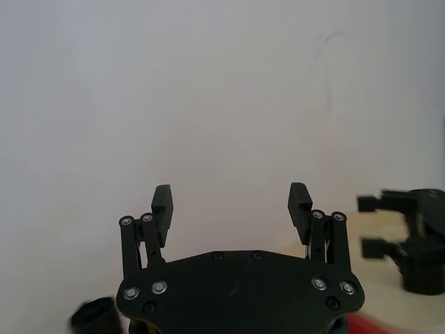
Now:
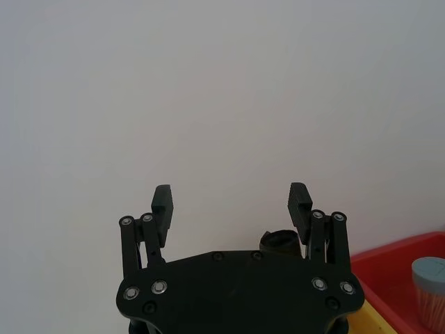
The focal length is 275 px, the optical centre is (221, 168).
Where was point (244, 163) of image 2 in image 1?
[59, 217]
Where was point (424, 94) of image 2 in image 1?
[252, 145]
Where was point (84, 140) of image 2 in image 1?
out of view
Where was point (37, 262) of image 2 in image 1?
out of view
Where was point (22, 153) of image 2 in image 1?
out of view
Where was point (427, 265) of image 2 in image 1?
hidden
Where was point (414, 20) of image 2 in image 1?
[237, 80]
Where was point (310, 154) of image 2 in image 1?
[143, 203]
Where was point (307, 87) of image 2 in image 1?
[136, 133]
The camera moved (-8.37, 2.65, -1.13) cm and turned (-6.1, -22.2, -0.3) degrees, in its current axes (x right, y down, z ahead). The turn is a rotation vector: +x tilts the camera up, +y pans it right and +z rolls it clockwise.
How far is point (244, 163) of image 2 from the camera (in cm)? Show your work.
Match in image 1: (59, 217)
Lens distortion: small
With the camera's turn undone = (59, 217) rotated by (6.1, 22.2, 0.3) degrees = (182, 182)
Disparity in x = 182 - 244 = -62 px
Pixels from centre = 182 - 221 = -39 px
Depth = (focal length * move right - pixels from centre * move ahead) / disparity = (275 * (-8.37) - (-39) * (-1.13)) / (-62) = (-2301.75 - 44.07) / (-62) = -2345.82 / (-62) = 37.8 cm
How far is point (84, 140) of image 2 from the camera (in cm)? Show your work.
Match in image 1: out of view, so can't triangulate
Depth by eye ~ 33.0 cm
